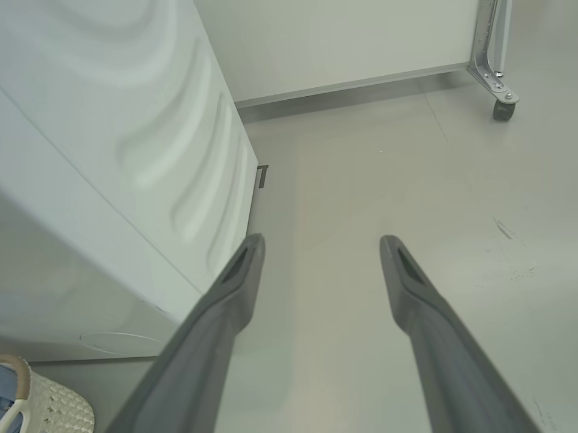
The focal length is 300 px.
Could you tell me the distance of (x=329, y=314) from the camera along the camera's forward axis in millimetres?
448

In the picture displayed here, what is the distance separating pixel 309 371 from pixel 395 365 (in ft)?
0.38

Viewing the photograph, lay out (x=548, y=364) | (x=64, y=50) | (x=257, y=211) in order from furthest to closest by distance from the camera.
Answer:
1. (x=257, y=211)
2. (x=548, y=364)
3. (x=64, y=50)

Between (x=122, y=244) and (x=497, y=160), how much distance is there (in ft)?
2.15

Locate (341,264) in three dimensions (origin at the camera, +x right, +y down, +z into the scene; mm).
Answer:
(89, 80, 500)

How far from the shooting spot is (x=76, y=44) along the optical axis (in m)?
0.25

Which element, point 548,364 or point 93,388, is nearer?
point 548,364

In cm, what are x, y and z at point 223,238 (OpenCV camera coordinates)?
(-10.3, 3.3, 47.0)

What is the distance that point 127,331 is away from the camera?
356 mm

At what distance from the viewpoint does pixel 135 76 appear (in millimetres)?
312

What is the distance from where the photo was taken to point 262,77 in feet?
2.43

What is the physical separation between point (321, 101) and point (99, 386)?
0.84 m

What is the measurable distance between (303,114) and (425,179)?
42.5cm

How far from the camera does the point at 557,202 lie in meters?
0.47

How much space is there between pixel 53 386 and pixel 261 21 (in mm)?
737

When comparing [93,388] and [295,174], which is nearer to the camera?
[93,388]

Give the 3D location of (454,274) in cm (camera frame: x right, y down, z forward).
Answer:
(25.3, 8.9, 43.9)

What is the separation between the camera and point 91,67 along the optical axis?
0.26 meters

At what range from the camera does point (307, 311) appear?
46.0cm

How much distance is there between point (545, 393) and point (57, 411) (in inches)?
22.77

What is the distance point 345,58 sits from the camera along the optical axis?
2.311ft

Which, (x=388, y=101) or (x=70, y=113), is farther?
(x=388, y=101)

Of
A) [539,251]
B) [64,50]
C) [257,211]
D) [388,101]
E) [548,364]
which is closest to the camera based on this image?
[64,50]
